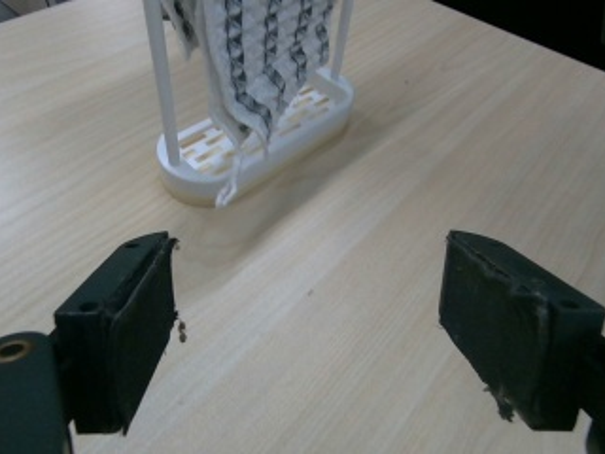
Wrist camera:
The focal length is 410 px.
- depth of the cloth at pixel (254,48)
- ~8.4 in
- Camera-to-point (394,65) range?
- ~16.0 in
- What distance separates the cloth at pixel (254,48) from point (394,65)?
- ~9.2 in
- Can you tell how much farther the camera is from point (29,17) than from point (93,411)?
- ~12.8 in
